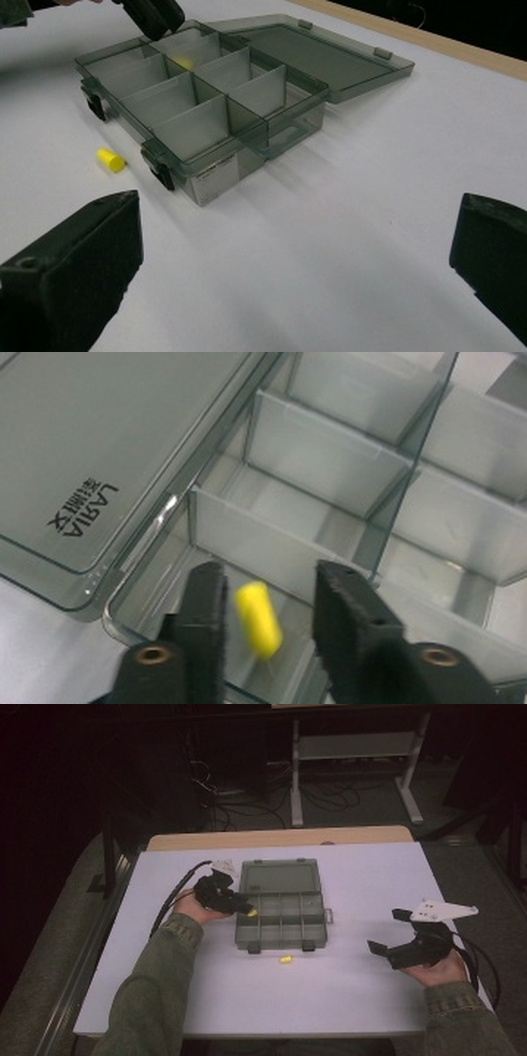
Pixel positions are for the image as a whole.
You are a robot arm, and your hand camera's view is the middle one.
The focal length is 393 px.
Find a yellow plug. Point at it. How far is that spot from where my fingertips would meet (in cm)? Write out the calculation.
Where the fingertips would meet: at (269, 594), depth ≈ 11.4 cm
Yellow plug: at (261, 622), depth ≈ 14.2 cm
Ahead = object depth - fingertip depth = 14.2 - 11.4 = 2.8 cm
Right of the fingertips ≈ -0.1 cm
Down from the fingertips ≈ 1.2 cm
Straight-line distance = √(ahead² + right² + down²) = √(2.8² + (-0.1)² + 1.2²) = 3.0 cm
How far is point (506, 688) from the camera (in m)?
0.13
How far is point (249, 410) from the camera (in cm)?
15.1
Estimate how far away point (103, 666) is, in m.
0.14
